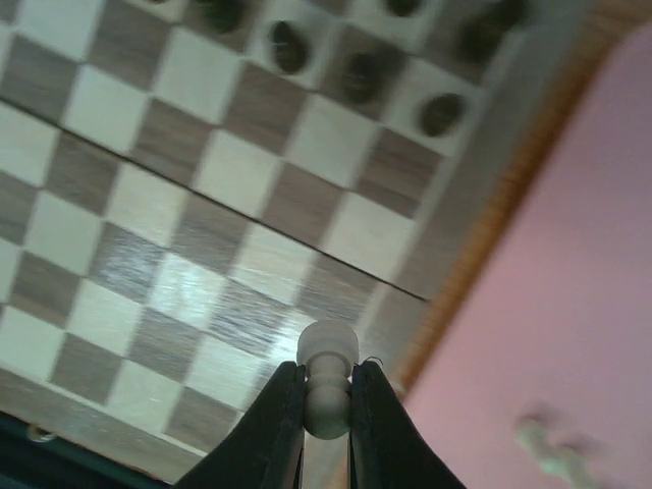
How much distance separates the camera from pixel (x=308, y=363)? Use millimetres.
About 95 mm.

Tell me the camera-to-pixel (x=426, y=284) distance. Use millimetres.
About 176 mm.

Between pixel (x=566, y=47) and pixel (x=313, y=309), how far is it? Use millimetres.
About 149 mm.

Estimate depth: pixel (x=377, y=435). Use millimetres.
About 60 mm.

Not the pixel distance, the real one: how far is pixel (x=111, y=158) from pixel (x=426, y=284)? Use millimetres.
About 147 mm.

